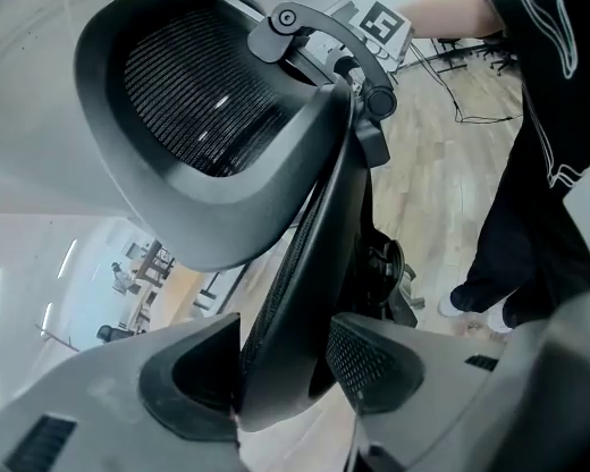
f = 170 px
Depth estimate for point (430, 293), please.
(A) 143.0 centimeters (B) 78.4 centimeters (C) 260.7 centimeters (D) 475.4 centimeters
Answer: (B) 78.4 centimeters
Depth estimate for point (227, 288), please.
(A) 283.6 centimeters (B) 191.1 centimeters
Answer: (B) 191.1 centimeters
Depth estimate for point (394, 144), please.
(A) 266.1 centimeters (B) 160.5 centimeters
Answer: (B) 160.5 centimeters
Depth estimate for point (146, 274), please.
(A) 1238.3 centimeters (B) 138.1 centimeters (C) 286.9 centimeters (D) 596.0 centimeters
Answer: (B) 138.1 centimeters
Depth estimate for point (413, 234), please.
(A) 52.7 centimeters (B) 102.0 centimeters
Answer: (B) 102.0 centimeters
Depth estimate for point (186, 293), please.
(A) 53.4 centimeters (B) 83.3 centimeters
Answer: (B) 83.3 centimeters
